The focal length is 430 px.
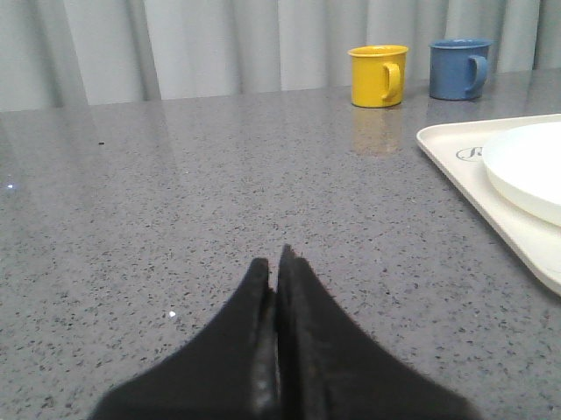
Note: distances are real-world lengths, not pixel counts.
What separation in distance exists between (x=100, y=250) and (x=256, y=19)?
0.494 meters

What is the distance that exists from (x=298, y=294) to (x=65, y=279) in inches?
8.87

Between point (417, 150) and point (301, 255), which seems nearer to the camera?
point (301, 255)

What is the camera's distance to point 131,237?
305 millimetres

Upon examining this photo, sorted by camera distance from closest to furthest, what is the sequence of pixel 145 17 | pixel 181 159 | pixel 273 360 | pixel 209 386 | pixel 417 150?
pixel 209 386 → pixel 273 360 → pixel 417 150 → pixel 181 159 → pixel 145 17

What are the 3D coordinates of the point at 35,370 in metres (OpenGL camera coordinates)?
(-0.114, -0.084, -0.201)

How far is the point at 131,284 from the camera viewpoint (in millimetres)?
255

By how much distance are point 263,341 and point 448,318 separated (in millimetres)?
159

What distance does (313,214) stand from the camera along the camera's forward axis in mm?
314

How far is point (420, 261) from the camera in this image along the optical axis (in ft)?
0.829

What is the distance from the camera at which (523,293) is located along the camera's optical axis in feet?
0.724

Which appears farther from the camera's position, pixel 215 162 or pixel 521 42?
pixel 521 42

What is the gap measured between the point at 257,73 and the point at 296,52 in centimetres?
7.4

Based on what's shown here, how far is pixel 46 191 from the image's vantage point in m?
0.397

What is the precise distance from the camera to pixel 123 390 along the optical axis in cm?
5.6

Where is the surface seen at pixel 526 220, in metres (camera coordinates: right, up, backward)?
(0.159, -0.019, -0.281)

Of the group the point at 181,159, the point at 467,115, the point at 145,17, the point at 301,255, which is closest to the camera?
the point at 301,255

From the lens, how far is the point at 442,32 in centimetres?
68.4

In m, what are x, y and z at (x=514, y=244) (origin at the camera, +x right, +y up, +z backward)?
(0.131, -0.030, -0.242)

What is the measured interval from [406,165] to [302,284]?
0.309m

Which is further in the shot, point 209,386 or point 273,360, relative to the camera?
point 273,360

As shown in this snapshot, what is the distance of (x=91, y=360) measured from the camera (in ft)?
0.668

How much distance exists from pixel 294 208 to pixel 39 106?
580 millimetres
